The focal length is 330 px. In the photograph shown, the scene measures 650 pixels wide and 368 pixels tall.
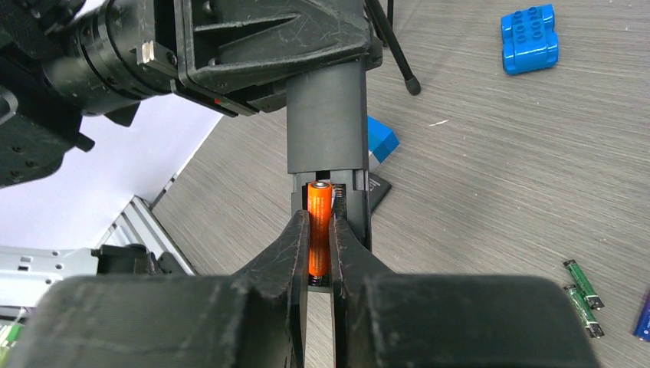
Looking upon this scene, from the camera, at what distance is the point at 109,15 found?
0.177m

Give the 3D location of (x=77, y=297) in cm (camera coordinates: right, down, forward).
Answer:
(-2.5, 1.1, 3.3)

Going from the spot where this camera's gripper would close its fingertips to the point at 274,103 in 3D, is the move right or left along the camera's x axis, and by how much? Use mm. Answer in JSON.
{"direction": "left", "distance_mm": 27}

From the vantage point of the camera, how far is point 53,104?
8.16 inches

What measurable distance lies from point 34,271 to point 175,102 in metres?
0.428

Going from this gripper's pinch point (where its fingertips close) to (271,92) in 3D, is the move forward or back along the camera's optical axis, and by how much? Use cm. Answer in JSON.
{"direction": "forward", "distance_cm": 2.9}

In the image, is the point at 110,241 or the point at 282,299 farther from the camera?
the point at 110,241

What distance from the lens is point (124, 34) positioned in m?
0.176

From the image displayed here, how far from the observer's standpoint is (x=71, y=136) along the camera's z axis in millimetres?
215

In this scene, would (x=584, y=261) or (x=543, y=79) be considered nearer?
(x=584, y=261)

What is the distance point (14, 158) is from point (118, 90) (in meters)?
0.083

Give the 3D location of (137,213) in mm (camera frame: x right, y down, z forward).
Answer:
(-392, 59, 681)

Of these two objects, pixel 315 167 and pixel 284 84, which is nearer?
pixel 315 167

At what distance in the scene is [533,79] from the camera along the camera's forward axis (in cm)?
39.9

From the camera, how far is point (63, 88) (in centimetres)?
20.1

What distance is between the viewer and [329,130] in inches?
5.80

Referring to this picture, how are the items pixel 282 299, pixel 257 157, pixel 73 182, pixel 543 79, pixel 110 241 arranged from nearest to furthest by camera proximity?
1. pixel 282 299
2. pixel 543 79
3. pixel 257 157
4. pixel 73 182
5. pixel 110 241

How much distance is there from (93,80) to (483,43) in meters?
0.464

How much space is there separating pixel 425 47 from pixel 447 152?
7.64 inches

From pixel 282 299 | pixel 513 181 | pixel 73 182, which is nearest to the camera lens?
pixel 282 299

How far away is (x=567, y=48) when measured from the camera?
0.396 m

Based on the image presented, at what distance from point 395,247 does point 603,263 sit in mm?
193

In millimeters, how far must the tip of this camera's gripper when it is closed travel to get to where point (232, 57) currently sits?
89

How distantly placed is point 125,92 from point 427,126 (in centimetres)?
35.3

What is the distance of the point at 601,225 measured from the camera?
0.304m

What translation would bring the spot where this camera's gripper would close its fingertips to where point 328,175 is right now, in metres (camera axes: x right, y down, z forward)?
(0.004, -0.021, 0.003)

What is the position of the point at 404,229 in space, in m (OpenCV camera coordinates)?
(0.092, 0.053, 0.395)
